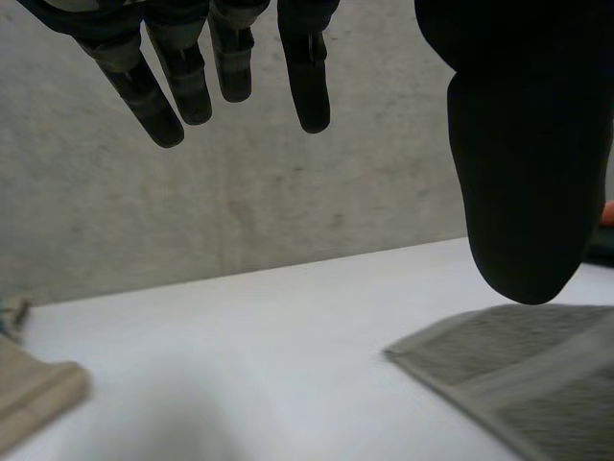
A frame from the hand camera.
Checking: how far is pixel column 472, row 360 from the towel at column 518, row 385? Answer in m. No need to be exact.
Straight line: 0.04m.
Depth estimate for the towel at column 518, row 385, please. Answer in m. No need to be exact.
The towel at column 518, row 385 sits about 0.25m away.
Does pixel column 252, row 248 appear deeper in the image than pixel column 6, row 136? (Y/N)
Y
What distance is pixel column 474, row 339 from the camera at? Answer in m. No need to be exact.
Roughly 0.32m.
